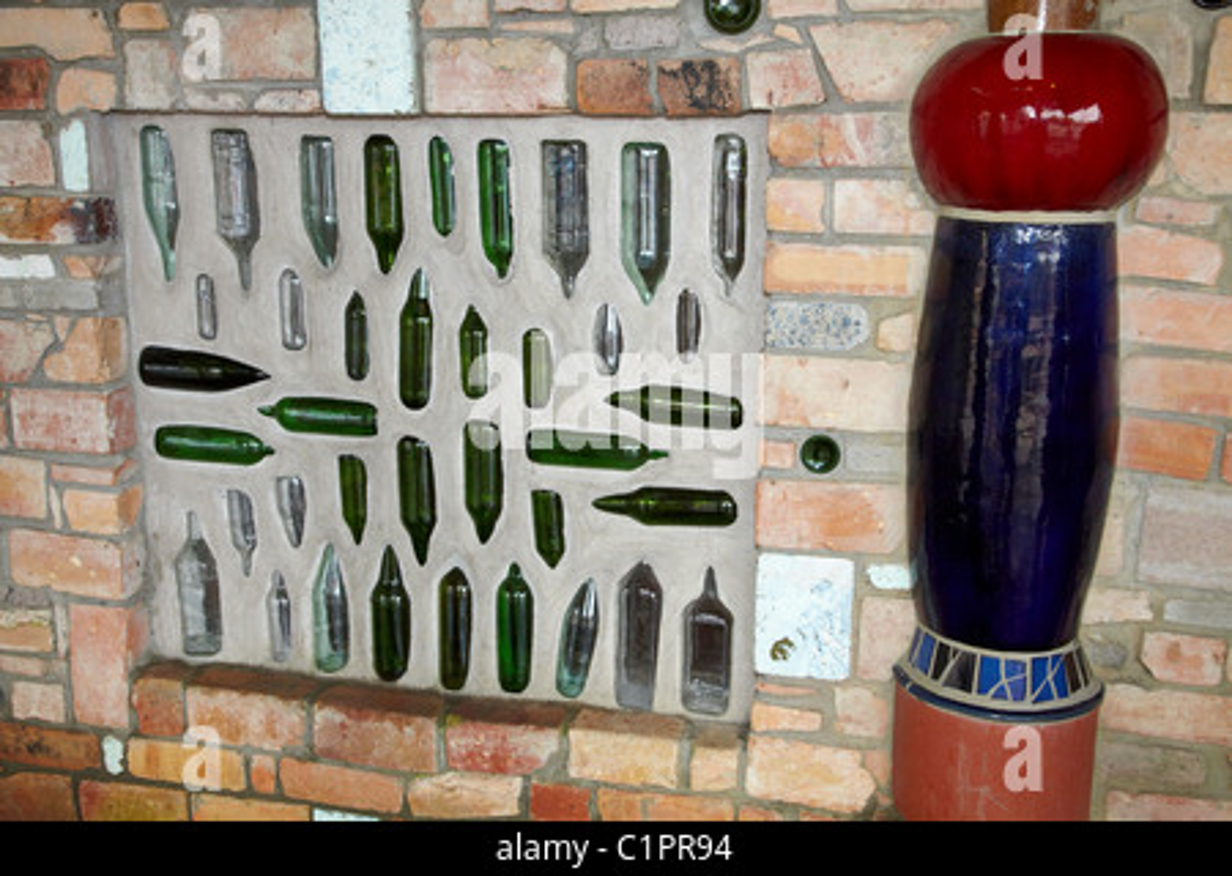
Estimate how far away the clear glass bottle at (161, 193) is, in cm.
205.7
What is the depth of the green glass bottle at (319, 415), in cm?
205.7
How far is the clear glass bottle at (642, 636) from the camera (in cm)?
203.7
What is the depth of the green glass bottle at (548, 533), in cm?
202.1
